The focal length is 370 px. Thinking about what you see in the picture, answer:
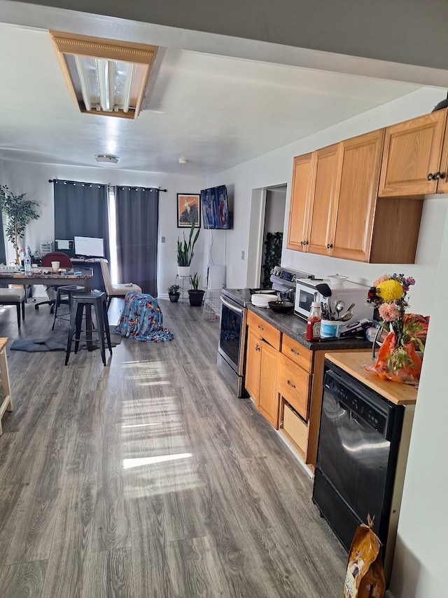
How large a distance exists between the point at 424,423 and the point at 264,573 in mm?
989

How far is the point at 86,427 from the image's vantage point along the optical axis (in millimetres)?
2768

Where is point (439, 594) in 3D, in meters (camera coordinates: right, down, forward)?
(0.74, 1.02, 1.29)

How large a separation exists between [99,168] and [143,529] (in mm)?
6536

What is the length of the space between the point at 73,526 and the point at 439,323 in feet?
6.34

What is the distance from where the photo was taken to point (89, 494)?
6.89 ft

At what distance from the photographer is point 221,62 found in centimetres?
201

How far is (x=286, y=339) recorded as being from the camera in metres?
2.53

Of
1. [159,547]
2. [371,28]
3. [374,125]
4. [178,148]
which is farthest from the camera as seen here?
[178,148]

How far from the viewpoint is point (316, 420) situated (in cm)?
228

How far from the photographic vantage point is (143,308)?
5012mm

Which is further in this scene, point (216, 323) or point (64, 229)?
point (64, 229)

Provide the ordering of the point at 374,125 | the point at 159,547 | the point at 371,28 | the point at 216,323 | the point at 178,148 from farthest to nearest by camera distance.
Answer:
the point at 216,323 → the point at 178,148 → the point at 374,125 → the point at 159,547 → the point at 371,28

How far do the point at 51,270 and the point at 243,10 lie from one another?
4.15m

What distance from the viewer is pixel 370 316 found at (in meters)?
2.51

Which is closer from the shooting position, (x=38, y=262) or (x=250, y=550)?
(x=250, y=550)

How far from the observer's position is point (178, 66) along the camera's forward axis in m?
2.11

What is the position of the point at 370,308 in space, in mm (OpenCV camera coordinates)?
(982, 61, 2506)

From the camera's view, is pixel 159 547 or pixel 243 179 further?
pixel 243 179

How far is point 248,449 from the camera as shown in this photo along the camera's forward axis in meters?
2.60

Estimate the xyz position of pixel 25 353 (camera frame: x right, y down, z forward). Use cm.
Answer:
(-222, 61, 418)

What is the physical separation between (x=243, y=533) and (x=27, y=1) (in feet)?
7.61

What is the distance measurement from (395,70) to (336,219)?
114cm
